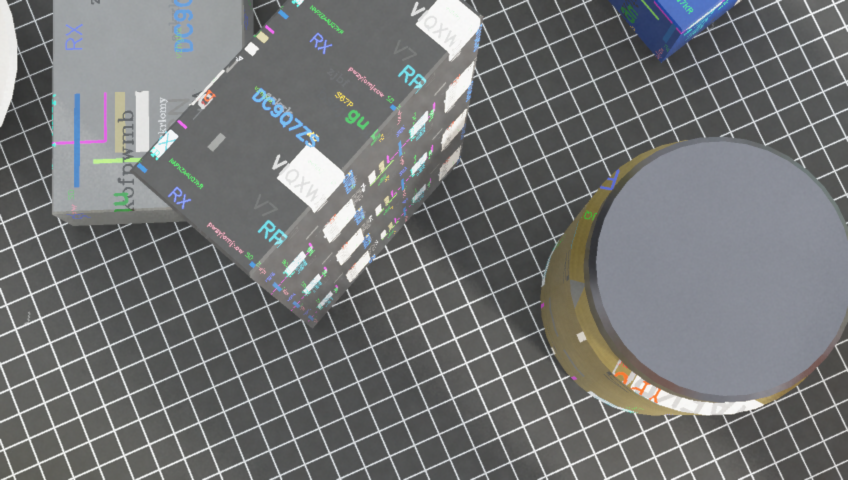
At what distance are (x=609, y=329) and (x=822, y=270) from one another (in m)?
0.066

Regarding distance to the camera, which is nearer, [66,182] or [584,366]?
[584,366]

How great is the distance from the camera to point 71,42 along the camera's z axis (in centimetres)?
45.1

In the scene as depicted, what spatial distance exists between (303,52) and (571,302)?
0.126 metres

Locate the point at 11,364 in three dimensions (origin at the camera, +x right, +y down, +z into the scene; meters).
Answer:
(-0.161, 0.048, 0.461)

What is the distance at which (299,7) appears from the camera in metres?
0.302

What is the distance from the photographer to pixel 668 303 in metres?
0.350

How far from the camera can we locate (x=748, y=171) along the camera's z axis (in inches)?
14.02

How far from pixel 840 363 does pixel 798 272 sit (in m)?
0.128

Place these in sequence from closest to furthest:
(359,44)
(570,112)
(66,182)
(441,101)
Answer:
(359,44), (441,101), (66,182), (570,112)

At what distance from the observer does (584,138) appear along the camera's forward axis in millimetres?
476

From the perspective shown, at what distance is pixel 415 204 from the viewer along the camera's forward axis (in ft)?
1.491

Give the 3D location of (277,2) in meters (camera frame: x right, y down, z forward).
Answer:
(-0.060, -0.097, 0.484)

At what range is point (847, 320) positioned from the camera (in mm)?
351

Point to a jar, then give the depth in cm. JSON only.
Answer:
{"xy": [699, 280], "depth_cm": 35.1}

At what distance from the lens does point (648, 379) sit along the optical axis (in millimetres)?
352

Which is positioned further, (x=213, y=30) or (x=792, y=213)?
(x=213, y=30)

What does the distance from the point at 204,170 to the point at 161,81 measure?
0.165m
